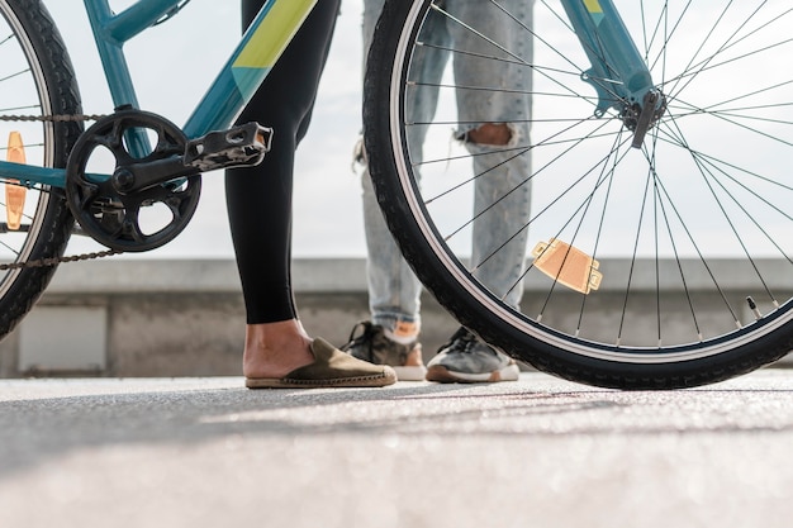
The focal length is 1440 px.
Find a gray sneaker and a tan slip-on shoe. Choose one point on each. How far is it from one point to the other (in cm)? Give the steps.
Gray sneaker: pixel (470, 362), depth ≈ 226.3 cm
Tan slip-on shoe: pixel (328, 372), depth ≈ 205.8 cm
Difference across the image ≈ 21.3 cm
Depth difference = 226.3 - 205.8 = 20.5 cm
Total distance = √(difference across the image² + depth difference²) = √(21.3² + 20.5²) = 29.6 cm
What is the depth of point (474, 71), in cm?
233.0
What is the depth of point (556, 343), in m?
1.930
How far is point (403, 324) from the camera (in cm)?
243.2
